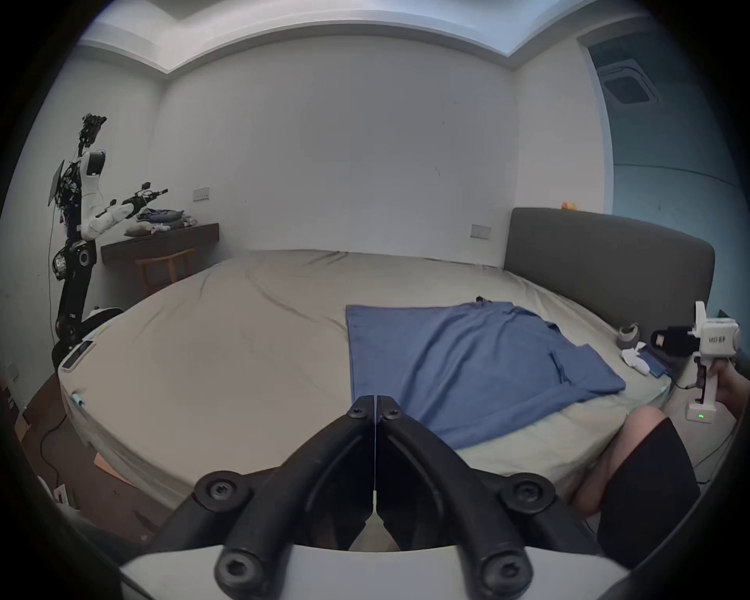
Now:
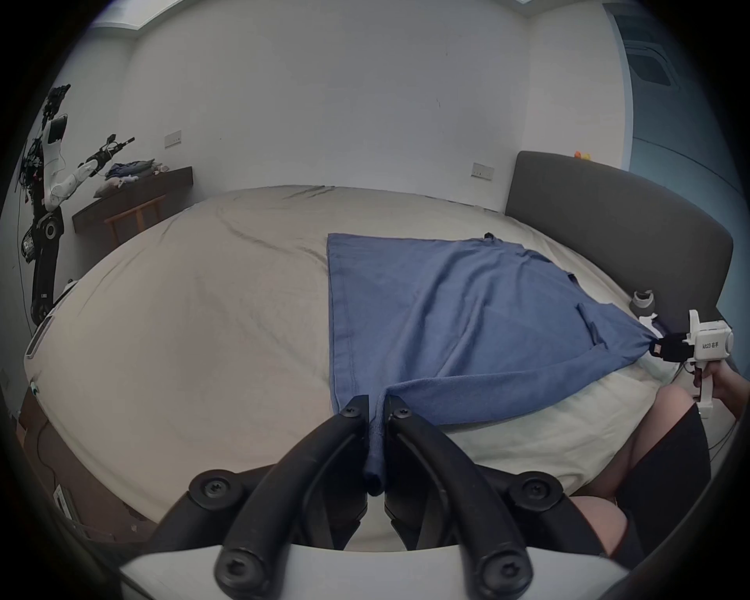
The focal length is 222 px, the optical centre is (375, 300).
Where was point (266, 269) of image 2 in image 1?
[301, 334]
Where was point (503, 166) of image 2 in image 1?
[499, 225]
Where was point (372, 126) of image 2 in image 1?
[380, 197]
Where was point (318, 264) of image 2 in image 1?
[340, 332]
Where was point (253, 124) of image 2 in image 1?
[275, 191]
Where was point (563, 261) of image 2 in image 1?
[551, 311]
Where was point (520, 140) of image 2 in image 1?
[512, 197]
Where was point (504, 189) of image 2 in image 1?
[501, 245]
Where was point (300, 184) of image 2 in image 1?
[317, 249]
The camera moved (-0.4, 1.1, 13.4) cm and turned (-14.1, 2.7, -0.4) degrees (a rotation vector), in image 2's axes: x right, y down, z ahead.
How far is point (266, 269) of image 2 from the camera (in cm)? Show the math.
Same point in image 1: (301, 334)
Lens distortion: too large to triangulate
Depth ~ 37.0 cm
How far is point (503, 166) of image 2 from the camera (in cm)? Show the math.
Same point in image 1: (499, 225)
Lens distortion: too large to triangulate
Depth ~ 120.6 cm
